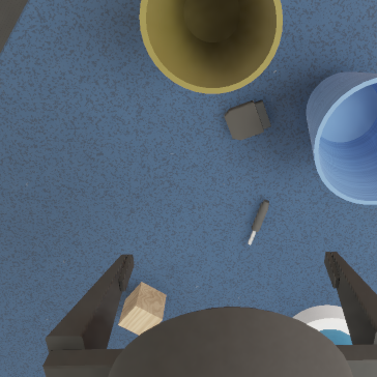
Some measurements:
With the gripper as reference, the cup at (210, 18) sits to the left.
Going by the hand-eye camera, the hand must shift toward the plug at (248, 119) up.
Relative to the end effector, the plug at (248, 119) falls on the right.
For the fingertips to be even with the cup at (210, 18), the arm must advance 0.154 metres.
With respect to the gripper tips, the lateral displacement of the block is 0.083 metres to the left.
By my estimate, the block is 0.338 metres from the camera.
